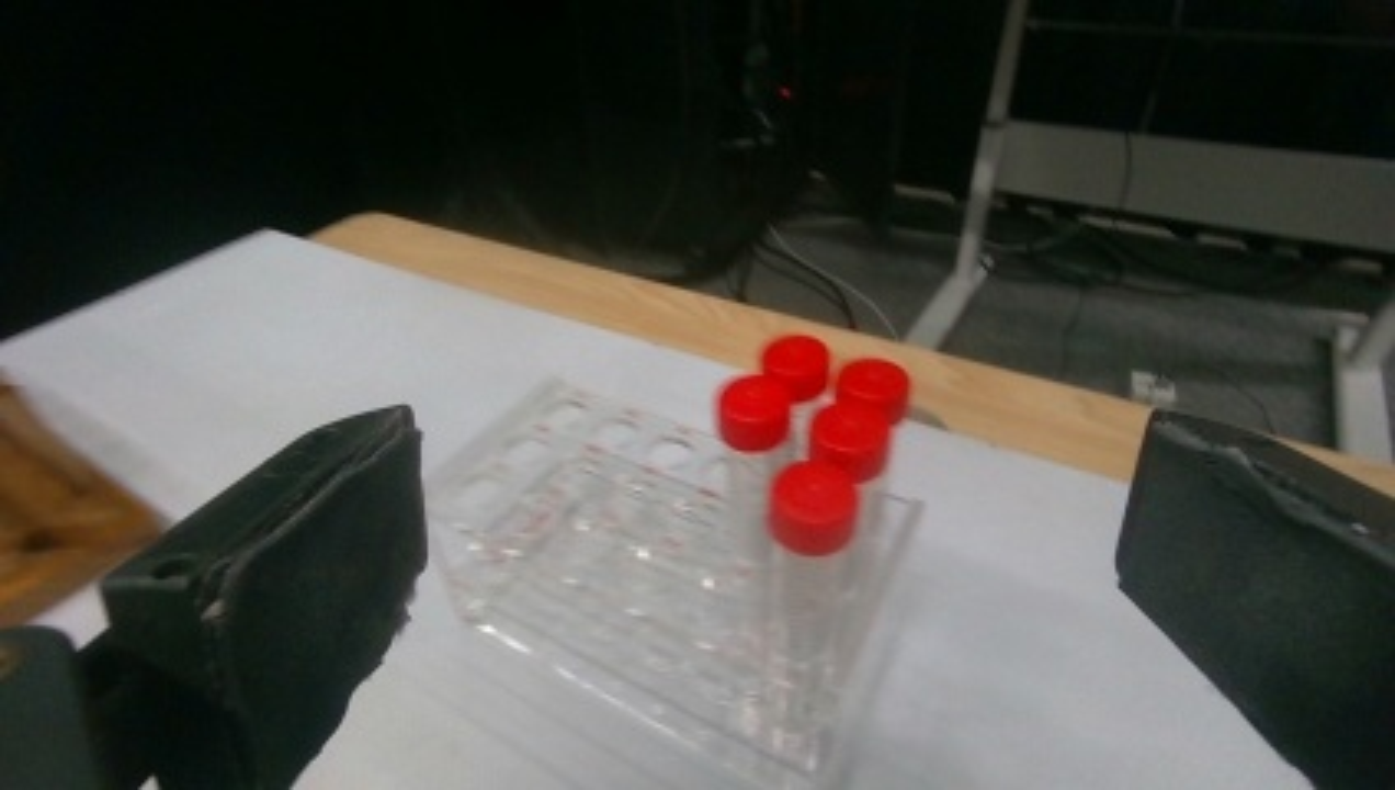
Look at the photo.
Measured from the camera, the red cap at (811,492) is 6.3 inches away.
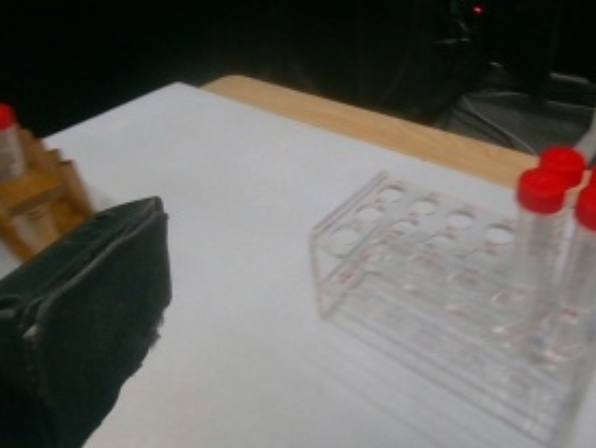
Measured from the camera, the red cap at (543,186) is 7.9 inches away.
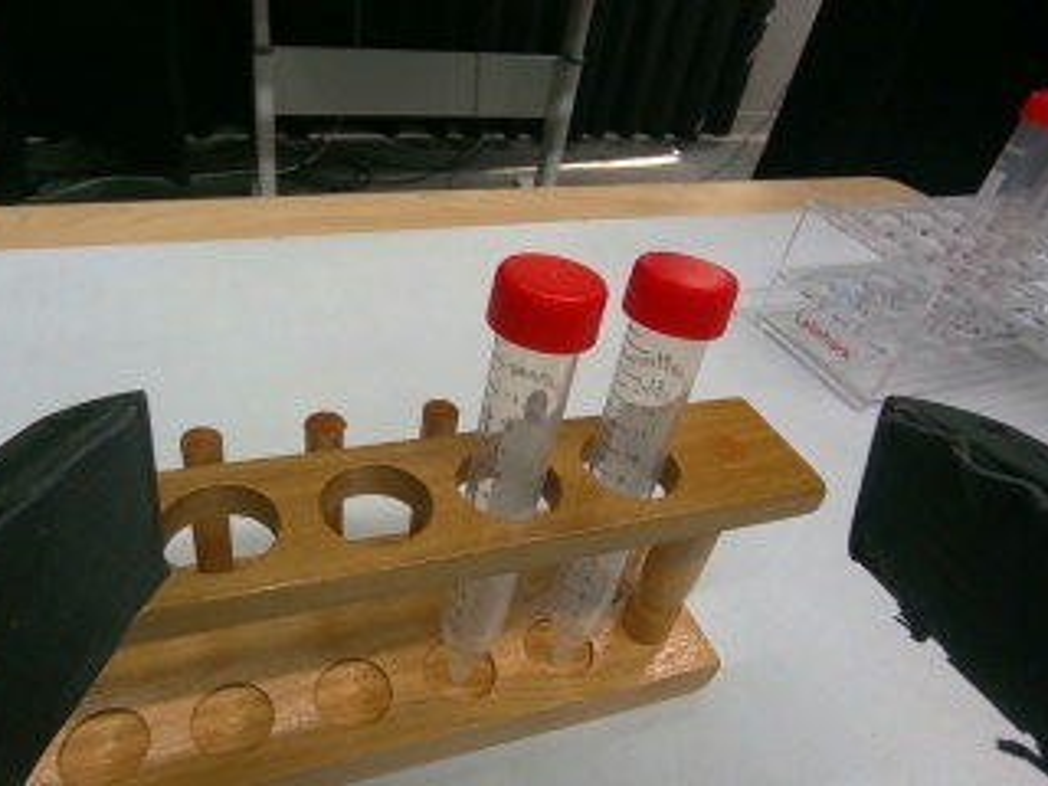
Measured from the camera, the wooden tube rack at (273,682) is 7.3 inches away.
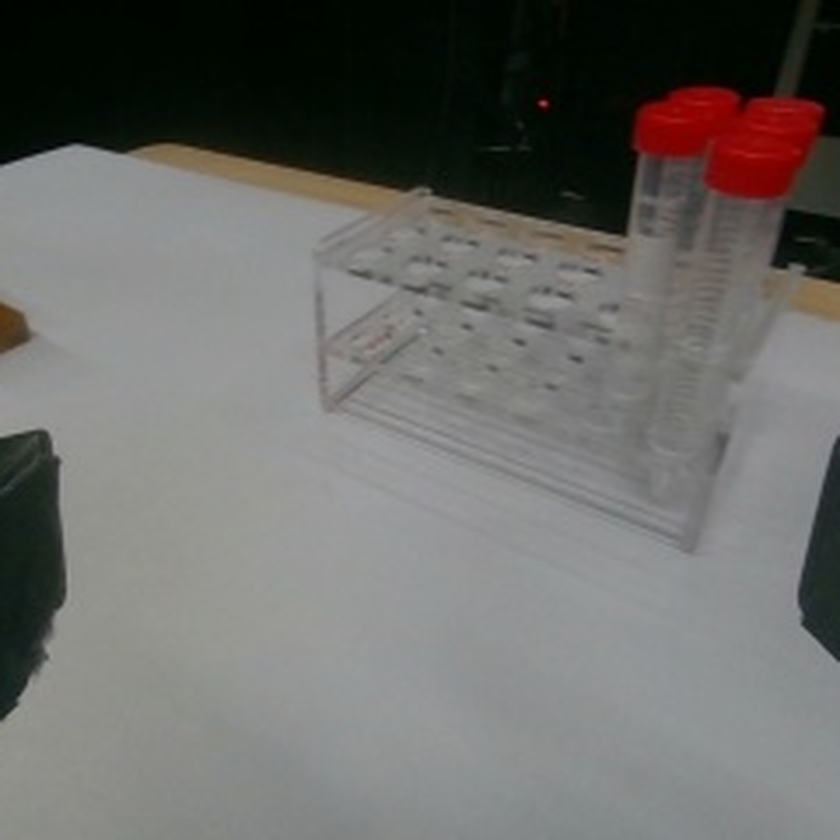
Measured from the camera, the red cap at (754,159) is 7.9 inches away.
